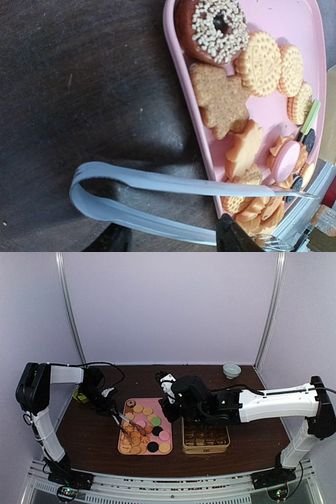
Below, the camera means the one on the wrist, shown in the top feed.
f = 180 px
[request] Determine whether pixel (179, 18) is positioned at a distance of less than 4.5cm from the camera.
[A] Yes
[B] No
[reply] B
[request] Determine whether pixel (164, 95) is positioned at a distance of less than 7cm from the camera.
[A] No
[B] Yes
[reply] A
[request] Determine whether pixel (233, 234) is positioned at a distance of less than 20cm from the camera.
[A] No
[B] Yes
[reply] B
